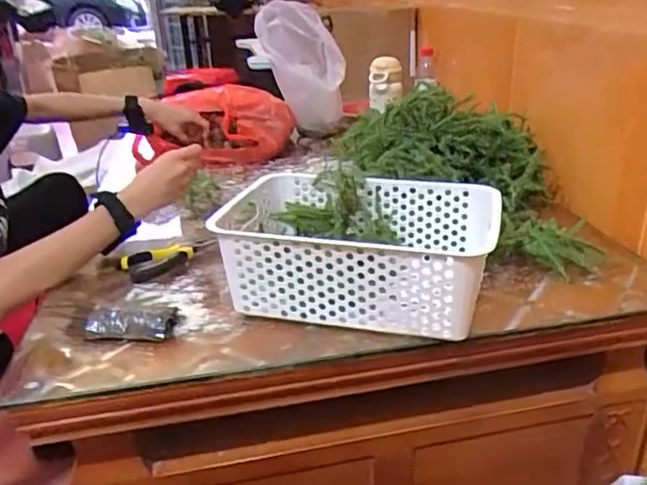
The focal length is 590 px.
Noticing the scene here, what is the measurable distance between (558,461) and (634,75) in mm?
888

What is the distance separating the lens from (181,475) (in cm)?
68.1

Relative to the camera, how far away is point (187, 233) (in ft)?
3.330

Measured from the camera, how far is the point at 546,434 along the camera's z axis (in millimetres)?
766

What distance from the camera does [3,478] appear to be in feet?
4.196

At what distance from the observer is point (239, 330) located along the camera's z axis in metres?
0.685

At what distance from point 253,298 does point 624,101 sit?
102.1 cm

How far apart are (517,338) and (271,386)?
281 mm

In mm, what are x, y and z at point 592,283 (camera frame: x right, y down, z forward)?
(346, 53, 745)

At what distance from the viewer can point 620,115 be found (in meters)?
1.281

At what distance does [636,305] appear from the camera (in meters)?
0.691

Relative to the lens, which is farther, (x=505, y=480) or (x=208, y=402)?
(x=505, y=480)

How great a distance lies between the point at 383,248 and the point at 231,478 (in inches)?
13.14

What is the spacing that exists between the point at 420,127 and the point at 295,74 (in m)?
0.538

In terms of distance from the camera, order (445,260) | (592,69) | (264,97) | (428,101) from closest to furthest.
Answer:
(445,260) < (428,101) < (592,69) < (264,97)

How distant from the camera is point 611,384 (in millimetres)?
764

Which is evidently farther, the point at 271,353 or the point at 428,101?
the point at 428,101

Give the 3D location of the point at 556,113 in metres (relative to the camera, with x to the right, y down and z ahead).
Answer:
(0.514, -0.286, 1.283)

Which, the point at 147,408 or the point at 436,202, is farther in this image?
the point at 436,202

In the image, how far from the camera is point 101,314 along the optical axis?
2.217ft

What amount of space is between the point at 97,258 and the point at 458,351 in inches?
20.50

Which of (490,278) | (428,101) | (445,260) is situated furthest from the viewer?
(428,101)

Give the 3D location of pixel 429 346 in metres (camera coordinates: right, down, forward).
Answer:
(0.116, 0.114, 0.640)
